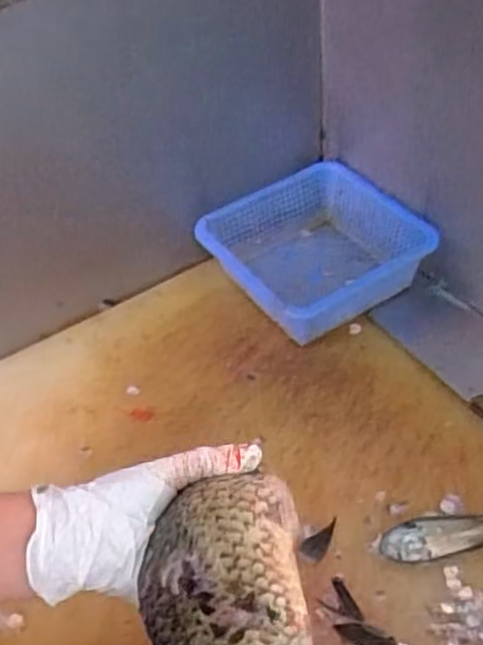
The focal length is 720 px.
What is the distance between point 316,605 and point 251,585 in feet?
0.584

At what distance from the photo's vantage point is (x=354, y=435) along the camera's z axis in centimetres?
60.7

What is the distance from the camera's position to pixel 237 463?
17.07 inches

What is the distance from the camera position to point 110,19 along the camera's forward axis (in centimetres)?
56.9

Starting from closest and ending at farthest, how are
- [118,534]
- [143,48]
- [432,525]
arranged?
[118,534]
[432,525]
[143,48]

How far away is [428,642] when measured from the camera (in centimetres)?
48.1

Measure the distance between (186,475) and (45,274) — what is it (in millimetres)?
315

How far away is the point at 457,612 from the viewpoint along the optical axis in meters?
0.493

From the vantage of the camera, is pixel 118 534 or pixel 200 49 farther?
pixel 200 49

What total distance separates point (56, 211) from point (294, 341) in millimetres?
242

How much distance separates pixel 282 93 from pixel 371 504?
0.406 metres

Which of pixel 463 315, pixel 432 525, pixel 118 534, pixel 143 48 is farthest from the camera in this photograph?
pixel 463 315

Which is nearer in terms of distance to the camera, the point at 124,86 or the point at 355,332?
the point at 124,86

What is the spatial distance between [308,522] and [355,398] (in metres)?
0.130

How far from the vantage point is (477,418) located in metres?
0.602

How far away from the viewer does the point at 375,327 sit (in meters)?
0.690

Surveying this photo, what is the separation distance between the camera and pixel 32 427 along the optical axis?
63.6 cm

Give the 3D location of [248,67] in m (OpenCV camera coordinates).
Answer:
(0.007, -0.229, 0.688)

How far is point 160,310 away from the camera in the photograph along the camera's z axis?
2.372 ft

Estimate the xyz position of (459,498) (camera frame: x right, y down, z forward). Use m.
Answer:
(0.172, 0.139, 0.553)

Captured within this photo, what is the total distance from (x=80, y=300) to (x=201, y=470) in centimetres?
32.2

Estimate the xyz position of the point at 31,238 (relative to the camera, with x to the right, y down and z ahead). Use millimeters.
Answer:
(-184, -72, 650)

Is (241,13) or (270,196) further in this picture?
(270,196)
